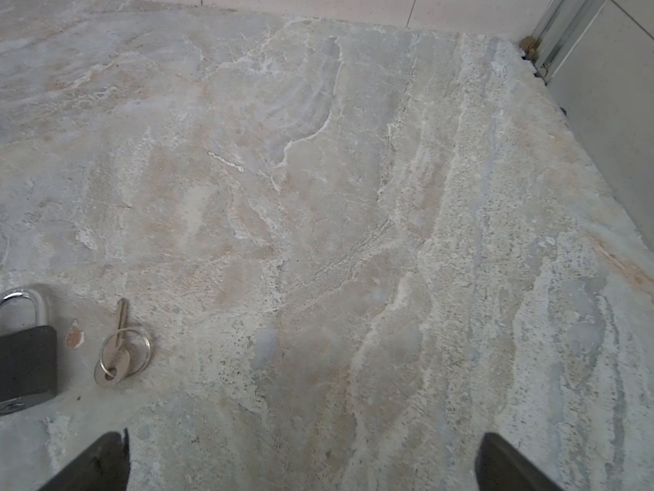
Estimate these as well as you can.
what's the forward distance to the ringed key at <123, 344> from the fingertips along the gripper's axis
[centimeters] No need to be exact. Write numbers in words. seven centimetres
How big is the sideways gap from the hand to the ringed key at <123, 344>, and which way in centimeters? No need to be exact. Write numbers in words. left: eight centimetres
